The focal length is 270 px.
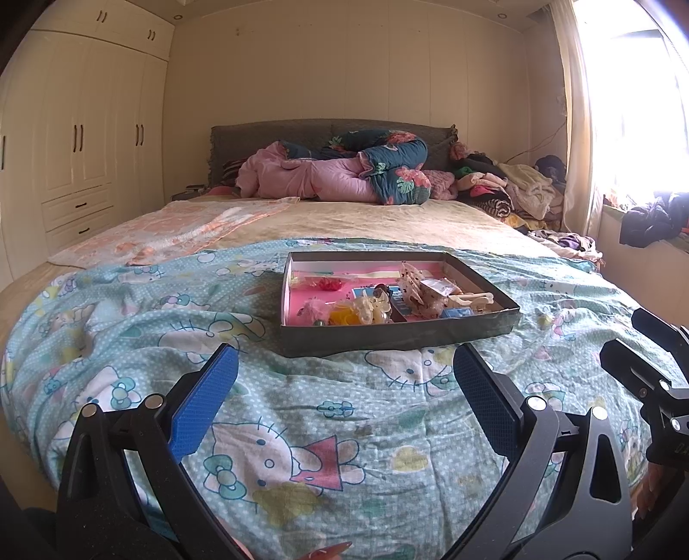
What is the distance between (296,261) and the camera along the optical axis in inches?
17.90

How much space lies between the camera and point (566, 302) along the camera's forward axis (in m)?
0.350

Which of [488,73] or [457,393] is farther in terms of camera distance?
[488,73]

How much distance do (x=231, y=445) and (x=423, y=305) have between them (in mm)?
276

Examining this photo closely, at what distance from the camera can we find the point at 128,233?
0.778 m

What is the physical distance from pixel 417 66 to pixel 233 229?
2351 mm

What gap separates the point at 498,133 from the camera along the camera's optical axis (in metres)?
2.036

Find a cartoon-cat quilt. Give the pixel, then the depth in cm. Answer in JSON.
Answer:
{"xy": [302, 414], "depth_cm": 19.7}

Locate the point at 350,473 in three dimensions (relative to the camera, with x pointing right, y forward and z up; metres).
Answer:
(0.005, 0.149, -0.140)

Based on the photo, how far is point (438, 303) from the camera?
33.2 centimetres

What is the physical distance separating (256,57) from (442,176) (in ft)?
6.821

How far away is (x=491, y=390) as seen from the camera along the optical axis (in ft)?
0.247

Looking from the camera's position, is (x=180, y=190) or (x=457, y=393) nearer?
(x=457, y=393)

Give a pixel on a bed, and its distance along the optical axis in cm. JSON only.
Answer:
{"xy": [370, 224], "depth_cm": 82.1}

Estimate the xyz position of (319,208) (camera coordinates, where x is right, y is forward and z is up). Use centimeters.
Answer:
(-10.5, 112.7, 28.5)

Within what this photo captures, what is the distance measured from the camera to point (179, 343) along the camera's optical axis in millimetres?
243

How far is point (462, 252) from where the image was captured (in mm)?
614

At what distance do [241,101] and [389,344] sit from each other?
8.676ft

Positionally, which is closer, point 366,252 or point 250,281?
point 250,281
